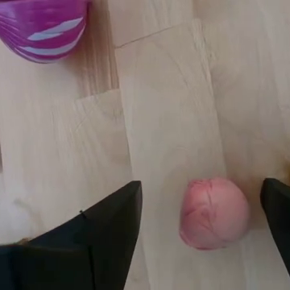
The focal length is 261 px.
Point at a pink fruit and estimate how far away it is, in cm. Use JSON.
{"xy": [213, 213], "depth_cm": 9.6}
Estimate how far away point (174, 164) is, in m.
0.125
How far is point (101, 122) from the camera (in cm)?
13.8
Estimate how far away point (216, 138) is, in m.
0.118
